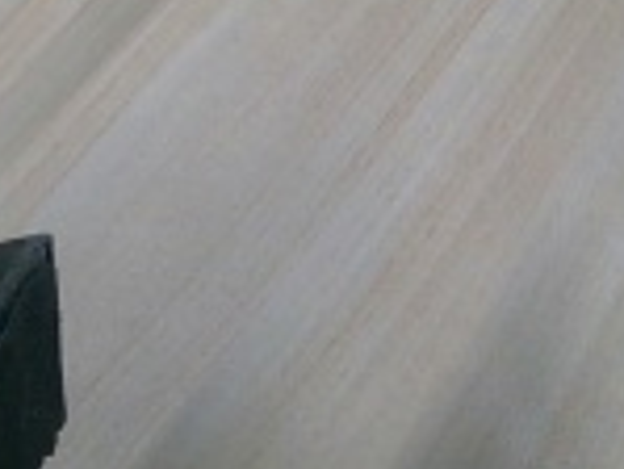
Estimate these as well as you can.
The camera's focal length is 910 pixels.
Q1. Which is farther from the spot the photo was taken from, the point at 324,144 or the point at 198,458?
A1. the point at 324,144

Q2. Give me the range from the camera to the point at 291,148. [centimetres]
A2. 15.0 cm

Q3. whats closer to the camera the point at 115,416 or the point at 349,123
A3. the point at 115,416

